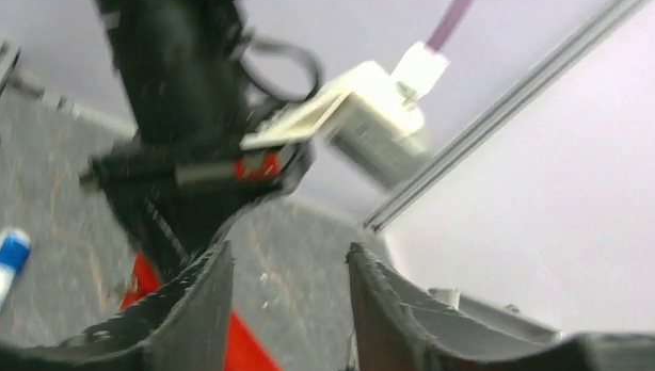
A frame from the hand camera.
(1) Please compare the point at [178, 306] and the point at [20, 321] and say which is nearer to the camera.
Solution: the point at [178, 306]
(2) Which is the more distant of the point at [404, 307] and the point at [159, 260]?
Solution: the point at [159, 260]
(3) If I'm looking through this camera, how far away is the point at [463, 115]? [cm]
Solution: 86.8 cm
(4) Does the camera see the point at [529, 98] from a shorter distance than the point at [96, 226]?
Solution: no
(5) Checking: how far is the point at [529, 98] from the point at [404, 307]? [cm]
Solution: 84.1 cm
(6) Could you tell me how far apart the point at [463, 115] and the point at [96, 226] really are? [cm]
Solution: 64.9 cm
